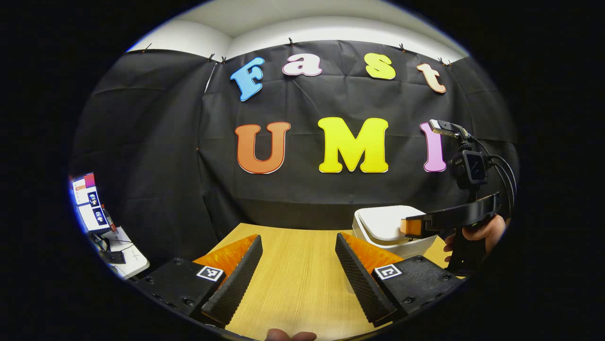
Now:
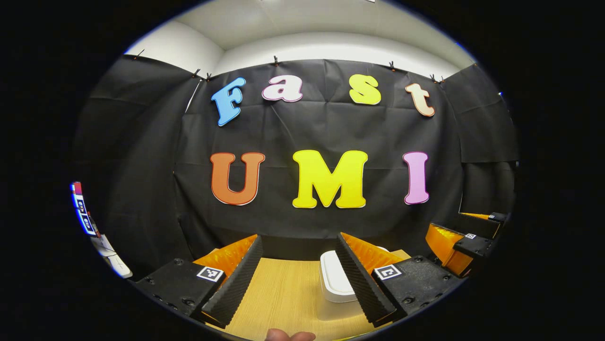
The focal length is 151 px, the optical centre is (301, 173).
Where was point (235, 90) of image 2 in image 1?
[254, 68]
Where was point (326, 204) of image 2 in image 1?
[351, 169]
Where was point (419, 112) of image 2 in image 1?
[431, 88]
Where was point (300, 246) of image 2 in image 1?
[327, 212]
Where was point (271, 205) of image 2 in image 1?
[298, 171]
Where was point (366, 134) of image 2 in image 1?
[384, 104]
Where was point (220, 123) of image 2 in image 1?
[242, 98]
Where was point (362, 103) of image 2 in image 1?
[379, 77]
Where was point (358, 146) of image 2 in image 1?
[379, 114]
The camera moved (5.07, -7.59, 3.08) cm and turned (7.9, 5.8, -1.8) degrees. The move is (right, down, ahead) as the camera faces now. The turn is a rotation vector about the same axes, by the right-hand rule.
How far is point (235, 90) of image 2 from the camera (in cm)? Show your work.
Match in image 1: (254, 68)
Lens distortion: too large to triangulate
Depth by eye ≈ 66.9 cm
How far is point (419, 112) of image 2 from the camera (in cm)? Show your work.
Match in image 1: (431, 88)
Lens distortion: too large to triangulate
Depth by eye ≈ 60.3 cm
